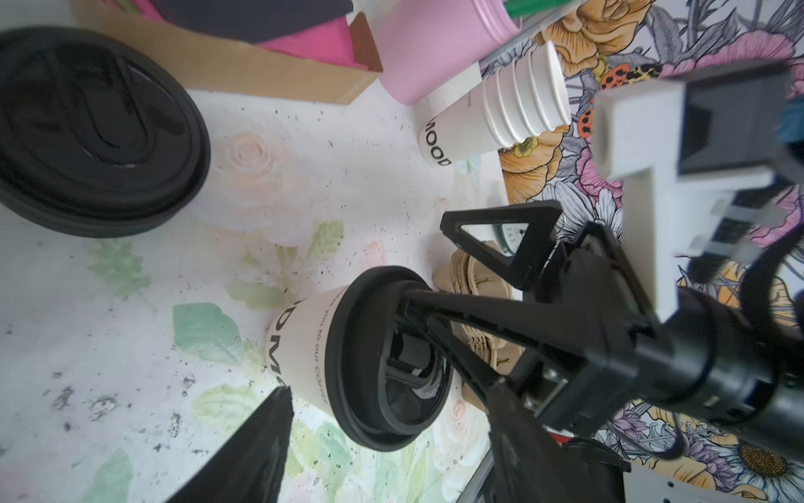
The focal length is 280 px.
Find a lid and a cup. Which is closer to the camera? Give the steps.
Lid: pixel (389, 392), depth ≈ 13.1 cm
Cup: pixel (517, 105), depth ≈ 31.3 cm
Comparison: 13.1 < 31.3
Closer: lid
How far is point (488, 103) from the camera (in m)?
0.33
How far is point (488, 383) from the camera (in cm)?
13.0
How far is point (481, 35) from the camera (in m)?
0.30
